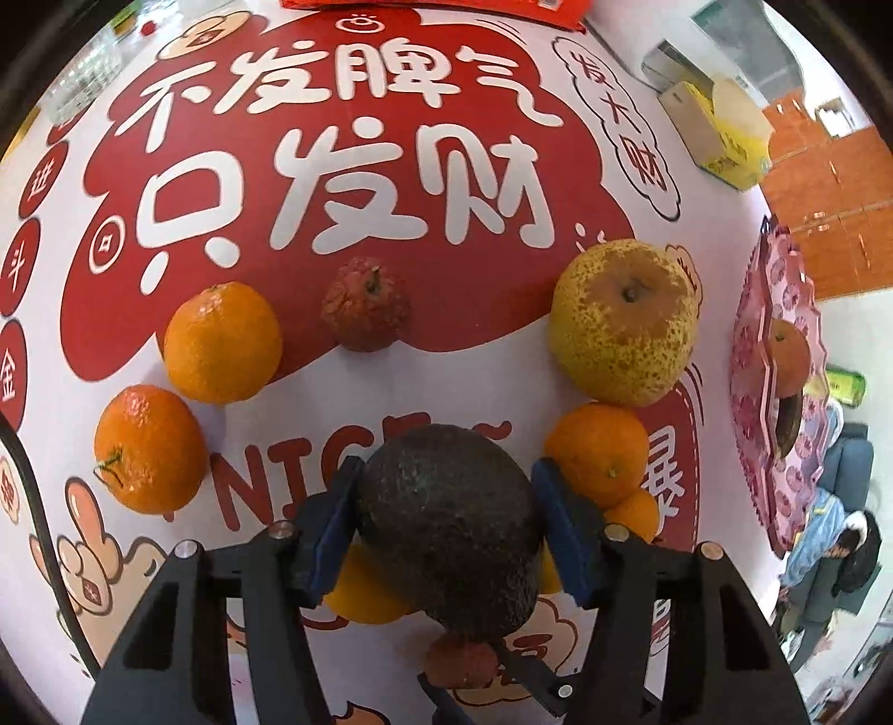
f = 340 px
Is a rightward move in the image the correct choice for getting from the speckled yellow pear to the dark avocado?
No
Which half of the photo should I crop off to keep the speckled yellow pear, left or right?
Left
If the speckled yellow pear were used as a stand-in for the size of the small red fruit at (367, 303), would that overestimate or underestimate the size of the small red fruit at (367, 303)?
Overestimate
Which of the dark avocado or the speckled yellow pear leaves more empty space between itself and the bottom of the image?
The speckled yellow pear
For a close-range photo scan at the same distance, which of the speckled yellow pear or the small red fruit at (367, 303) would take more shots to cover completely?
The speckled yellow pear
